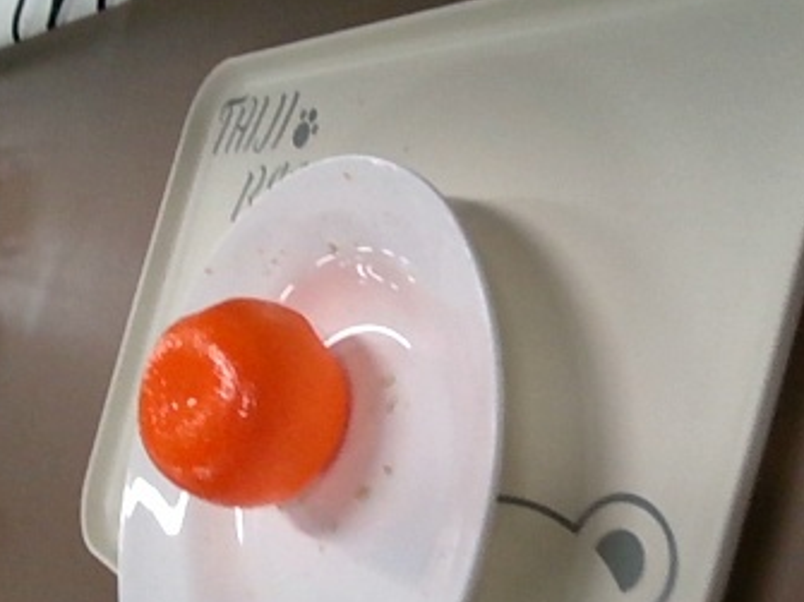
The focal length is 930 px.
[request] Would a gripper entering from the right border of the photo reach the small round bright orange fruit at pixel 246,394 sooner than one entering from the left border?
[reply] no
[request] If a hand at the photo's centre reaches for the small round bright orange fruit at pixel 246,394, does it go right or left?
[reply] left
